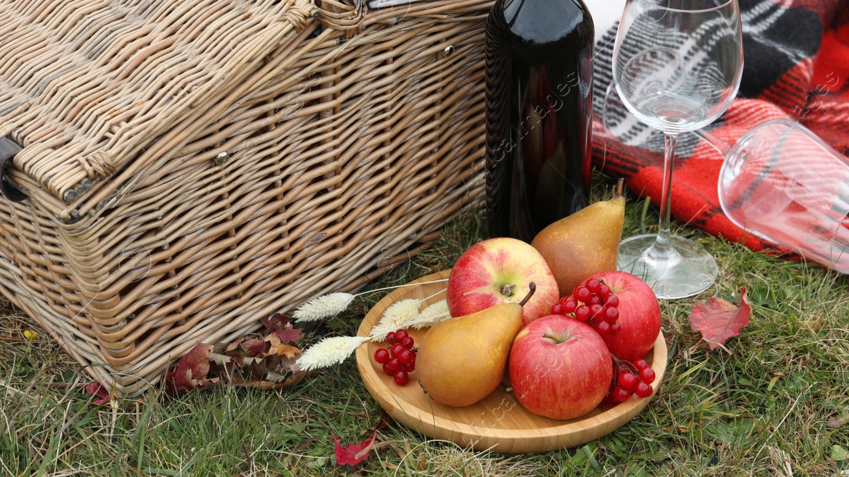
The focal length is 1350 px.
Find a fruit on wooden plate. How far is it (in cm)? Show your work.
Position in the image: (469, 353)
Edges: (428, 393), (536, 288)
Span in the image = sqrt((536 - 428)^2 + (393 - 288)^2) = 151 px
True span: about 9.8 cm
Depth = focal length * true span / span in the image = 1350 * 9.8 / 151 = 87.6 cm
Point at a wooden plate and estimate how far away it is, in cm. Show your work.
Position in the image: (491, 410)
Edges: (357, 362), (614, 430)
Span in the image = sqrt((614 - 357)^2 + (430 - 362)^2) = 266 px
True span: about 17.5 cm
Depth = focal length * true span / span in the image = 1350 * 17.5 / 266 = 88.8 cm
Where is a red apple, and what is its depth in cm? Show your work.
Position in the image: (500, 278)
Edges: (450, 279), (554, 278)
Span in the image = sqrt((554 - 450)^2 + (279 - 278)^2) = 104 px
True span: about 7.1 cm
Depth = focal length * true span / span in the image = 1350 * 7.1 / 104 = 92.2 cm
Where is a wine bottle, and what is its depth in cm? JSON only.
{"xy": [539, 77], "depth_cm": 95.3}
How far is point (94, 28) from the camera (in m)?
0.94
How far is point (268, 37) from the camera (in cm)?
87.2
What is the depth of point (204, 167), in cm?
88.7
